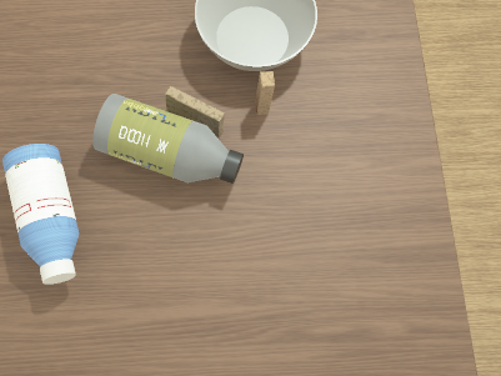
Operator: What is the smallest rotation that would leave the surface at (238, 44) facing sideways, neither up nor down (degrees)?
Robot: approx. 90 degrees
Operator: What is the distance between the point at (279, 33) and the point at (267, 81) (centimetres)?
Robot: approx. 11 centimeters
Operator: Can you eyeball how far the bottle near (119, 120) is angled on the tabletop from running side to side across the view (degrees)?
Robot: approx. 19 degrees
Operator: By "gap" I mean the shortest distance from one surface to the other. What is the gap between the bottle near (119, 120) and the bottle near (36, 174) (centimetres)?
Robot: approx. 3 centimeters
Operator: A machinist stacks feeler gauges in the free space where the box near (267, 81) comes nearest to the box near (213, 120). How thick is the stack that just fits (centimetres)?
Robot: approx. 4 centimeters
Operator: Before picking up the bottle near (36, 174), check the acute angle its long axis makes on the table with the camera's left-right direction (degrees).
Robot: approx. 72 degrees
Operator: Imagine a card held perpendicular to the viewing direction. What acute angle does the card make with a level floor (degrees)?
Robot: approx. 20 degrees
